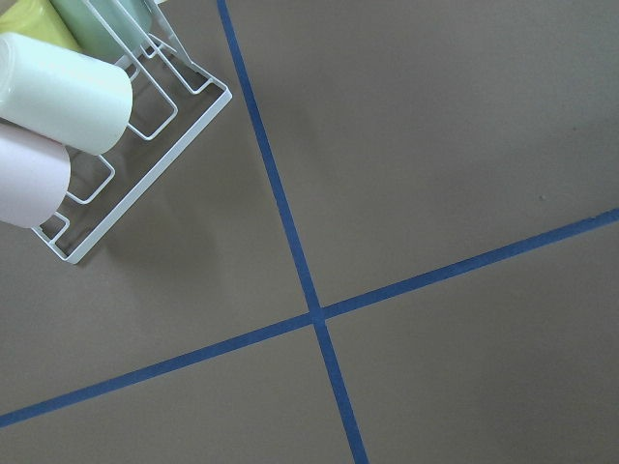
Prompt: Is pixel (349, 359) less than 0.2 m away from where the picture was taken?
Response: No.

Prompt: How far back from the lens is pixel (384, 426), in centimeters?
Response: Estimated at 33.5 cm.

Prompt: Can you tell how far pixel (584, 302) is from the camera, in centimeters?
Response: It's 33.9 cm away.

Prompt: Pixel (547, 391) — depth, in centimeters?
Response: The camera is 32.4 cm from pixel (547, 391).

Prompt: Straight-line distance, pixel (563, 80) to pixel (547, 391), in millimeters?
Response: My estimate is 266 mm.

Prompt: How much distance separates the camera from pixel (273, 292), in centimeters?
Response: That's 38.2 cm.

